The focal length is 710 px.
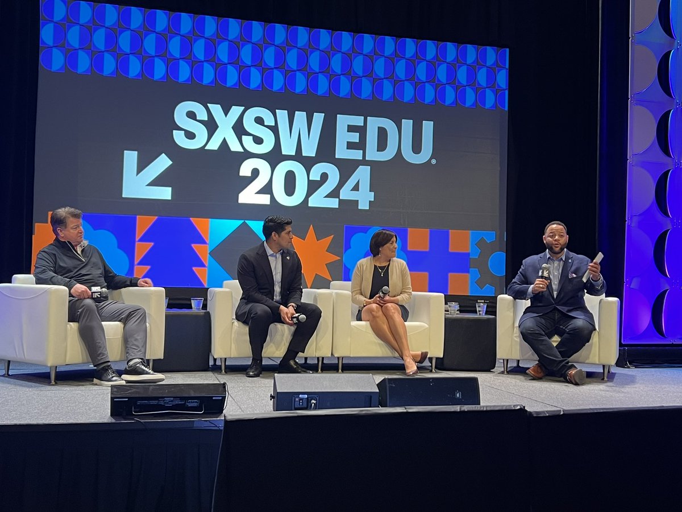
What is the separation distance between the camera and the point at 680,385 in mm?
4711

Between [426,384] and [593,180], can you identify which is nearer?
[426,384]

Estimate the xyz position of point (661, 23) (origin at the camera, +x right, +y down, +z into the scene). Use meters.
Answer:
(2.81, -2.04, 6.18)

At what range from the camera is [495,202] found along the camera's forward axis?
6.52 metres

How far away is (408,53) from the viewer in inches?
247

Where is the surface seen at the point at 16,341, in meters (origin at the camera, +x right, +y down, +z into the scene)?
(-1.85, 0.48, 4.03)

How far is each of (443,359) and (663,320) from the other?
90.2 inches

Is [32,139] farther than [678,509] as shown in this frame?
Yes

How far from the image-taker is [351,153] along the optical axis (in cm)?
611

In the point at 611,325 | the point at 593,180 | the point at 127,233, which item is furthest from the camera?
the point at 593,180

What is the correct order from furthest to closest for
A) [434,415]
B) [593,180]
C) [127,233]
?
[593,180] → [127,233] → [434,415]

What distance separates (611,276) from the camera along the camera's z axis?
5988mm

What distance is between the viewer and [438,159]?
637cm

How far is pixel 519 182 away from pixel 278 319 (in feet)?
10.1

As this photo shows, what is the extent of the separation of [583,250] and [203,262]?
357cm

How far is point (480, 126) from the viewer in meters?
6.48

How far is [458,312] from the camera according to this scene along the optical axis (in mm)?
5812

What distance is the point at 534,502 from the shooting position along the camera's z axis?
156cm

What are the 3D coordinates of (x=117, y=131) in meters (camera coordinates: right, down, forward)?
(-1.78, -0.99, 5.62)

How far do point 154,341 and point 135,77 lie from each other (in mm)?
2374

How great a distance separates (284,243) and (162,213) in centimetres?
152

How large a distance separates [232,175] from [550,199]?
300cm
